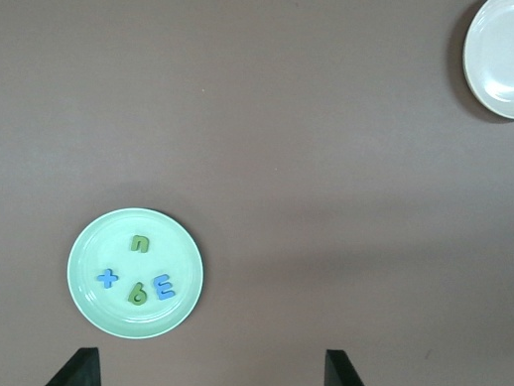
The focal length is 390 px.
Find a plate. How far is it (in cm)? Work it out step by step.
Position in the image: (135, 262)
Edge pixels: (67, 273), (202, 273)
Size in the image = 202 - 67 = 135 px
Actual size ≈ 19.8 cm
Depth = focal length · actual size / size in the image = 390 · 19.8 / 135 = 57.2 cm
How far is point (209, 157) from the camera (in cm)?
58.3
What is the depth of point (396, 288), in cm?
63.1
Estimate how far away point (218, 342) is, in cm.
61.9
